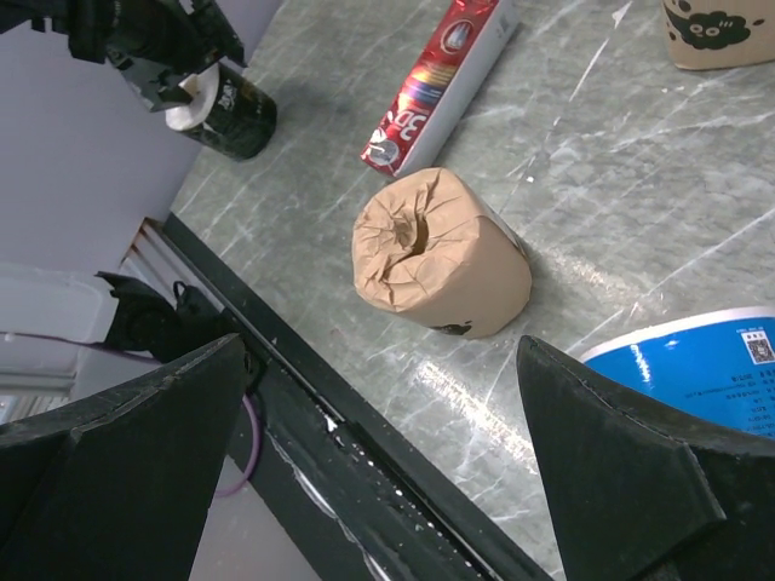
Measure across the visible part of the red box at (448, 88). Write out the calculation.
True size ≈ 6.6 cm
Edges: (413, 67), (470, 101)
Apparent size = sqrt((470 - 413)^2 + (101 - 67)^2) = 66 px
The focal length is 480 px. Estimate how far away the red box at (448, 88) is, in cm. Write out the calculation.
Distance from the camera = focal length * true size / apparent size = 480 * 6.6 / 66 = 48.0 cm
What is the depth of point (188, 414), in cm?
10.9
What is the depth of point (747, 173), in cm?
33.0
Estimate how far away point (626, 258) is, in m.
0.361
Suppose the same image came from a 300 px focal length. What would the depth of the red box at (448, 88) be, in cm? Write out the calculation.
Distance from the camera = focal length * true size / apparent size = 300 * 6.6 / 66 = 30.0 cm
